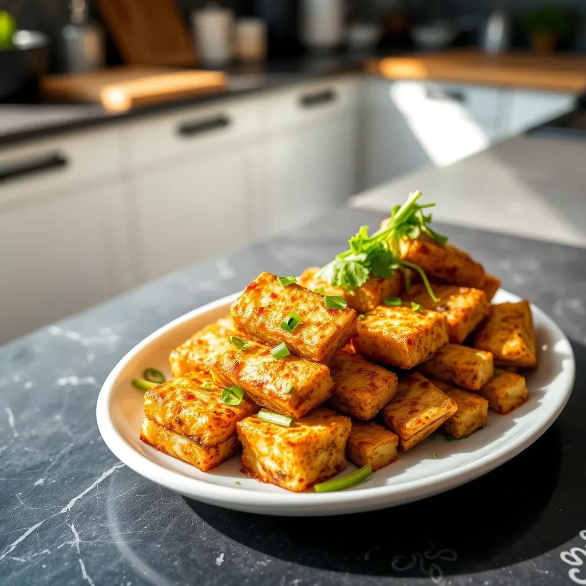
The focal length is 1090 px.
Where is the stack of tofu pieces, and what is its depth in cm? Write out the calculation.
Location: (345, 370)
Edges: (143, 423), (530, 323)
Span in the image = √((530 − 143)² + (423 − 323)²) = 400 px
Real span ≈ 21.6 cm
Depth = focal length × real span / span in the image = 1090 × 21.6 / 400 = 58.9 cm
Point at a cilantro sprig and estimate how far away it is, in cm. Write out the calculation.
Location: (383, 248)
Edges: (330, 284), (434, 205)
Span in the image = √((434 − 330)² + (284 − 205)²) = 131 px
Real span ≈ 7.9 cm
Depth = focal length × real span / span in the image = 1090 × 7.9 / 131 = 65.7 cm
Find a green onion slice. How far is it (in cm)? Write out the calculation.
Location: (344, 480)
Edges: (315, 491), (371, 470)
Span in the image = √((371 − 315)² + (491 − 470)²) = 60 px
Real span ≈ 3.0 cm
Depth = focal length × real span / span in the image = 1090 × 3.0 / 60 = 54.5 cm
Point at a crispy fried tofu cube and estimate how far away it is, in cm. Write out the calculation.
Location: (285, 300)
Edges: (236, 299), (349, 338)
Span in the image = √((349 − 236)² + (338 − 299)²) = 120 px
Real span ≈ 6.5 cm
Depth = focal length × real span / span in the image = 1090 × 6.5 / 120 = 59.0 cm
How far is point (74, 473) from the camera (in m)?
0.607
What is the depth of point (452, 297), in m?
0.656
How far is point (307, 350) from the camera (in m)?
0.573
